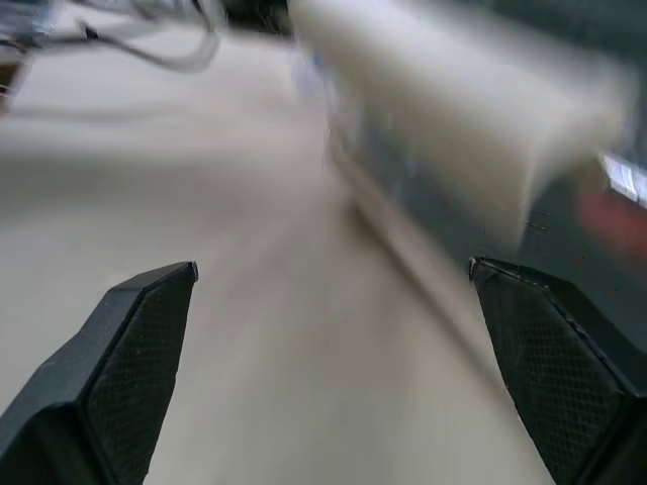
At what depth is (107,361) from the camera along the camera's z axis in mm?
60

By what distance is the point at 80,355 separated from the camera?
6.0 cm

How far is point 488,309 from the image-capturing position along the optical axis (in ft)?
0.31

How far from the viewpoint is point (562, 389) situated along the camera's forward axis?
0.215 ft

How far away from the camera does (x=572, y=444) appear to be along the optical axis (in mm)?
64

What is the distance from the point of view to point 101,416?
58mm

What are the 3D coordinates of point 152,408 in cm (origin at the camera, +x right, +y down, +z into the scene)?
(-3.1, 3.1, 7.3)

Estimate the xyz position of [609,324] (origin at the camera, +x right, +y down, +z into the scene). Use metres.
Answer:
(0.048, 0.014, 0.065)

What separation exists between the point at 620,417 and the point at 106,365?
0.07 meters

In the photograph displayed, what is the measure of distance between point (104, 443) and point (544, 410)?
0.240 feet

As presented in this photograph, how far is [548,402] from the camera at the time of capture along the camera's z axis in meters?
0.07

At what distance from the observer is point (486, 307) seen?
0.10 metres

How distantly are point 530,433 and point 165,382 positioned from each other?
0.07 meters

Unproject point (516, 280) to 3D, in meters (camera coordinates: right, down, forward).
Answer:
(0.041, 0.008, 0.081)

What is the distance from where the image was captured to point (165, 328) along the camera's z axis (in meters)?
0.08
